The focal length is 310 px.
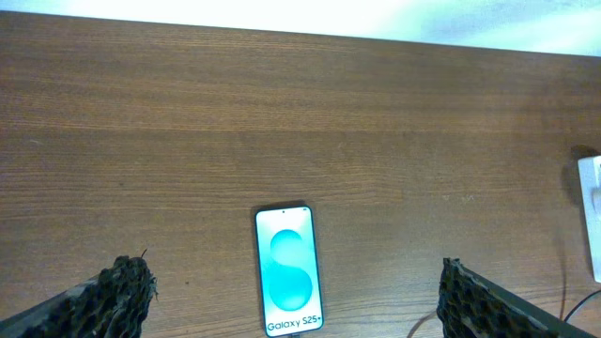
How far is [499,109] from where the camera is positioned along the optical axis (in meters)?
0.507

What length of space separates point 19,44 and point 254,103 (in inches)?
11.59

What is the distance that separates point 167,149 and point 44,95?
0.159 metres

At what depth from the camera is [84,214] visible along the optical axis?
0.362m

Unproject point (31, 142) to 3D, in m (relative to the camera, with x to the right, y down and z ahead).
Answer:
(-0.323, -0.033, 0.361)

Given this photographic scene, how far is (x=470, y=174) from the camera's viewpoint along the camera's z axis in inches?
18.80

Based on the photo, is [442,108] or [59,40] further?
[442,108]

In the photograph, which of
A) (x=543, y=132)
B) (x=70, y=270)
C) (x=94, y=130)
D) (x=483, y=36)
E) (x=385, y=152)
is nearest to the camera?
(x=70, y=270)

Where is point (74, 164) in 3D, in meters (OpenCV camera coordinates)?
(-0.276, -0.006, 0.367)

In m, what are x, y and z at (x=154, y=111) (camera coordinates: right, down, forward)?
(-0.191, -0.076, 0.395)

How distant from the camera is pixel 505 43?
1.667 feet

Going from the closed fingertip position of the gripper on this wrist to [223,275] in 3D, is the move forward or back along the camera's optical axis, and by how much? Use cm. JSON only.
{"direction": "forward", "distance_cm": 28.9}

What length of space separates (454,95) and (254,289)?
424 mm

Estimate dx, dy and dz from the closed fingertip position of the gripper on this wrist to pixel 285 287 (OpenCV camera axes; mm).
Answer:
(-19, 117, 293)

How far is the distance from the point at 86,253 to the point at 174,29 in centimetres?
30.6

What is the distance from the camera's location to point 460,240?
18.02 inches

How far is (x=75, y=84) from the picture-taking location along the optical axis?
38.0 centimetres

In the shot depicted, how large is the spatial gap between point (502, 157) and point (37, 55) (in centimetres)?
67.9

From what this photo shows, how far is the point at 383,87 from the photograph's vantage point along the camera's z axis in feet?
1.532

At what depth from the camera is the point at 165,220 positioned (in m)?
0.379

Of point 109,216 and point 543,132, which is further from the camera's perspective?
point 543,132

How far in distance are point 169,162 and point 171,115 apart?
0.062 meters

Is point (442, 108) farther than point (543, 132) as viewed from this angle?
No

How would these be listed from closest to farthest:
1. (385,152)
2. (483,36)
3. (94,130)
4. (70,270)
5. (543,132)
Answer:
1. (70,270)
2. (94,130)
3. (385,152)
4. (483,36)
5. (543,132)

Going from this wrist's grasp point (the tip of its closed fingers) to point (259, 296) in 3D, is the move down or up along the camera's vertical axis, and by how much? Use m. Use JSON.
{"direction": "down", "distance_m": 0.128}

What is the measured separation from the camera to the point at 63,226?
356mm

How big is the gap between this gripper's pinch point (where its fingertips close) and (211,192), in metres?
0.321
